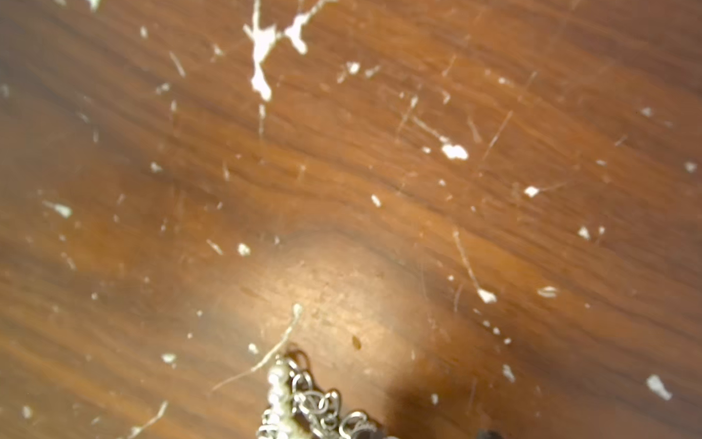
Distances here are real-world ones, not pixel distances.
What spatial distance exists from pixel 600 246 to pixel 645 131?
0.030 meters

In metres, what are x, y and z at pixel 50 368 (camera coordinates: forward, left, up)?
(0.139, 0.103, -0.049)

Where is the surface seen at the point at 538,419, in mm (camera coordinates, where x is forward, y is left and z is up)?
(88, -54, -54)

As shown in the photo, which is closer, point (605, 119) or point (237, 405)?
point (605, 119)

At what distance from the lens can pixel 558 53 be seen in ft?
0.285

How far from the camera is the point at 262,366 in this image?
11.3 cm

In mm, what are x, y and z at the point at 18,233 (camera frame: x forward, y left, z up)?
(141, 111, -5)

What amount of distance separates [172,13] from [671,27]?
0.142 m

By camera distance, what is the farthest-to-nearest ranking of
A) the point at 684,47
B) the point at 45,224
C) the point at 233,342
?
1. the point at 45,224
2. the point at 233,342
3. the point at 684,47

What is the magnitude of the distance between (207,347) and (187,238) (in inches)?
1.31

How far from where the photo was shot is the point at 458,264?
0.095 m

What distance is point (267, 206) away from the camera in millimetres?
112

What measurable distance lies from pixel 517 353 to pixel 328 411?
0.060 metres

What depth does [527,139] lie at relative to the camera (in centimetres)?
8.9

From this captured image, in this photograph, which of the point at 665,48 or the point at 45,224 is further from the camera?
the point at 45,224

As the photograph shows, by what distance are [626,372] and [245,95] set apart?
0.134 meters

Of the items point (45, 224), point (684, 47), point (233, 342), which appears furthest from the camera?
point (45, 224)

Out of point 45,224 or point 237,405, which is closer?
point 237,405

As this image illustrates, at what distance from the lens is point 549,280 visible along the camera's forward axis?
8.7 cm

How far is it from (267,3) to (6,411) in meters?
0.162

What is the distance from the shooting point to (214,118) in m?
0.117

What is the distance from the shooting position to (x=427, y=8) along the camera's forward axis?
97mm

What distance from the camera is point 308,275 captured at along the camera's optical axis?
0.108 metres
